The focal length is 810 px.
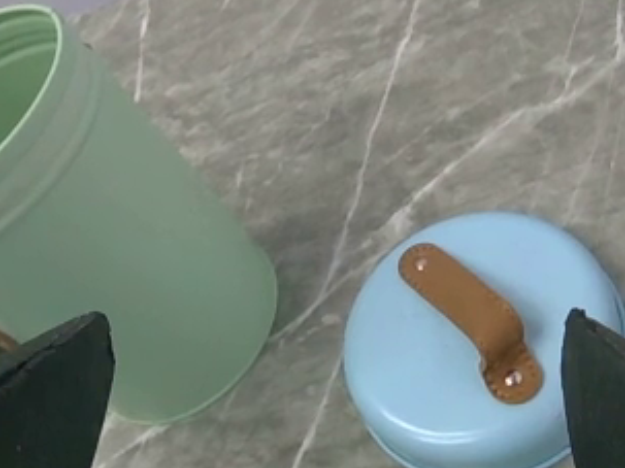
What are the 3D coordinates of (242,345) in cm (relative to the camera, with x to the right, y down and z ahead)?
(-3.0, 4.9, 35.9)

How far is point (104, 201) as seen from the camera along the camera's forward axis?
28.8cm

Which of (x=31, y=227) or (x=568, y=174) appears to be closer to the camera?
(x=31, y=227)

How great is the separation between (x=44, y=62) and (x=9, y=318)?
10.5cm

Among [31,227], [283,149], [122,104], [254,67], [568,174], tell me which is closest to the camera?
[31,227]

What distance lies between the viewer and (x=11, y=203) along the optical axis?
0.266 meters

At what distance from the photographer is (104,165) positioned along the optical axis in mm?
286

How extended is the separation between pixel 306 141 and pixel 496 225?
0.146 meters

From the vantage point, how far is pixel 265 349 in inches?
14.49

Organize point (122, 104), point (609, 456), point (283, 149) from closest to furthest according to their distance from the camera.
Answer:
point (609, 456)
point (122, 104)
point (283, 149)

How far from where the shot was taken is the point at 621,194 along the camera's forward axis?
330 millimetres

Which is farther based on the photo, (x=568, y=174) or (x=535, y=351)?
(x=568, y=174)

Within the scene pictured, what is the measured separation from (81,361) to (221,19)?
0.437 m

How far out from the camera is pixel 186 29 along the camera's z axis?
55.3 centimetres

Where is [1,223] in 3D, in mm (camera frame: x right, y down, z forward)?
(-101, -3, 268)

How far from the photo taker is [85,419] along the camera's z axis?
0.451 ft

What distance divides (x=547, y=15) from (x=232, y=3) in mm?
226

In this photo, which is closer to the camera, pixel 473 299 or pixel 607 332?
pixel 607 332

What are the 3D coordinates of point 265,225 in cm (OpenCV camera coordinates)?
(-2.4, -0.4, 41.2)

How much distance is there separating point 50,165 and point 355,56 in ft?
0.760

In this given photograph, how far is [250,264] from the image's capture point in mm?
364

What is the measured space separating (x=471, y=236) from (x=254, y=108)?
0.192 meters

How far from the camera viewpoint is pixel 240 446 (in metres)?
0.344
